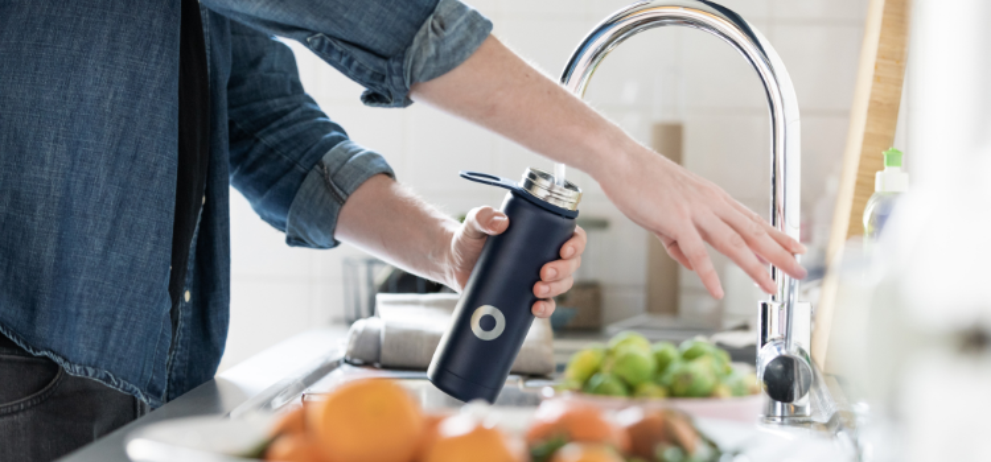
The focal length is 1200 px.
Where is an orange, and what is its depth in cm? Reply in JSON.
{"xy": [574, 424], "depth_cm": 86.3}
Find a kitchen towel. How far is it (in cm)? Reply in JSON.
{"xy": [424, 330], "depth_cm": 160.3}
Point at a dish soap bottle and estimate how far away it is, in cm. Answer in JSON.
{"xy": [884, 194], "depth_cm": 139.1}
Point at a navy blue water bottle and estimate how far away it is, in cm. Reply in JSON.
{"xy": [504, 285], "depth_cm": 112.8}
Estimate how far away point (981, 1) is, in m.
0.501
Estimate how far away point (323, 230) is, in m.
1.442
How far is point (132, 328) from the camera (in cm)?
122.4
